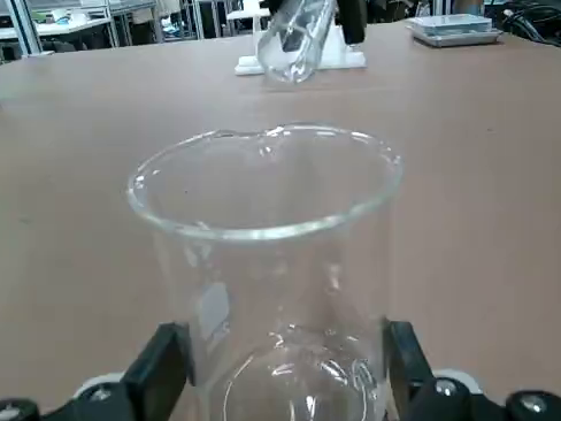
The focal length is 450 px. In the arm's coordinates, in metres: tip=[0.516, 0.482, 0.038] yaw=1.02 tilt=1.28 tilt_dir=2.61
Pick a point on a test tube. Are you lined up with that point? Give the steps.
Test tube: pixel (301, 9)
Spot straight below the gripper: (289, 332)
Error right in the picture ≈ 0.009 m
Error up in the picture ≈ 0.133 m
Picture right, in the arm's axes = (cos(yaw), sin(yaw)) = (cos(1.02), sin(1.02)) = (0.523, 0.852)
Picture up, in the arm's axes = (-sin(yaw), cos(yaw)) = (-0.852, 0.523)
Move = error right × picture right + error up × picture up = 0.009 × (0.523, 0.852) + 0.133 × (-0.852, 0.523) = (-0.109, 0.077) m
Goal = tip + move = (0.516, 0.482) + (-0.109, 0.077) = (0.407, 0.559) m
Length of the move = √((-0.109)² + 0.077²) = 0.133 m
Lined up (within 0.02 m)? 0.133 ≥ 0.02, so no
